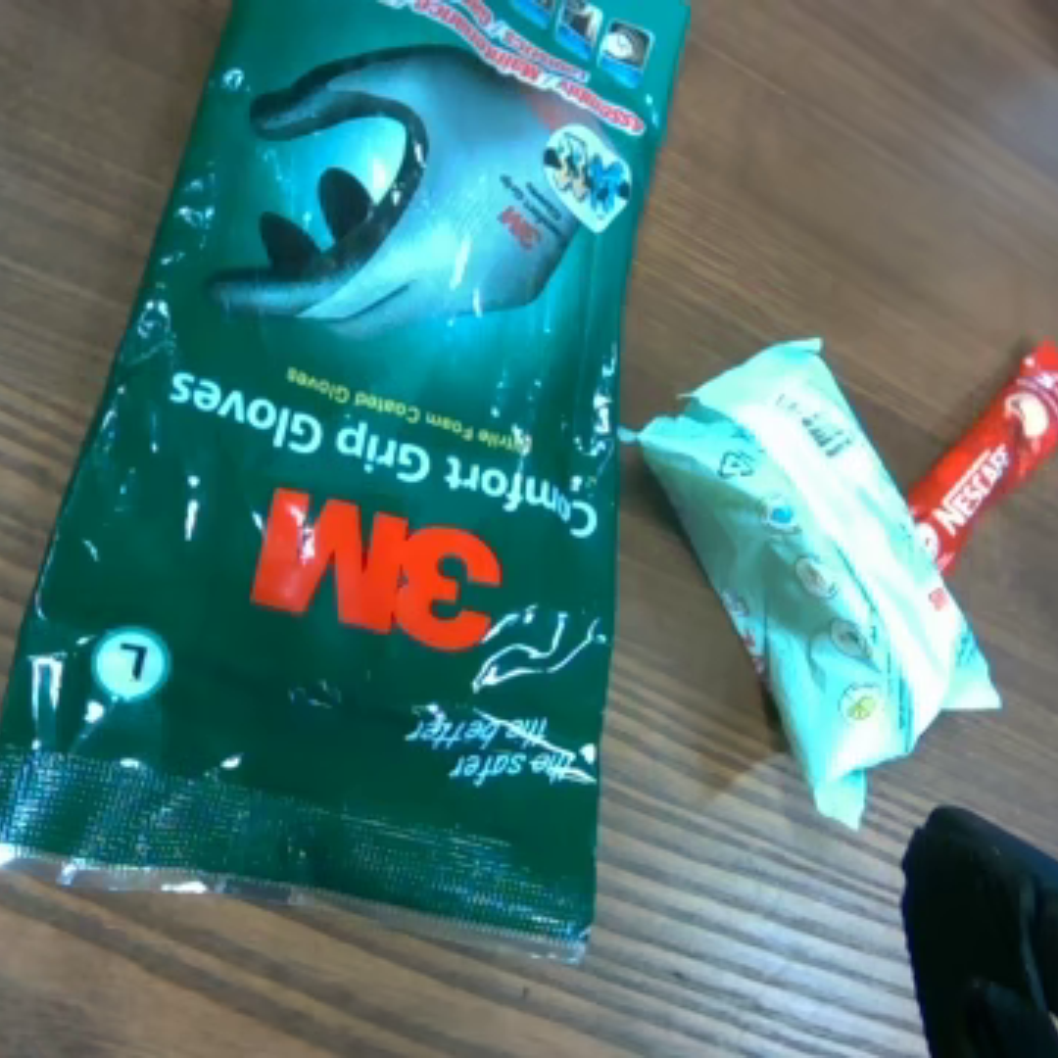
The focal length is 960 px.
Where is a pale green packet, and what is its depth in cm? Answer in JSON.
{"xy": [821, 574], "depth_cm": 24.4}
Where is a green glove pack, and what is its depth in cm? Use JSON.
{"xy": [348, 504], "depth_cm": 22.7}
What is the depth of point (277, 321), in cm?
23.3
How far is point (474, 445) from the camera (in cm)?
24.2
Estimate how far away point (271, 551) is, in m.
0.218
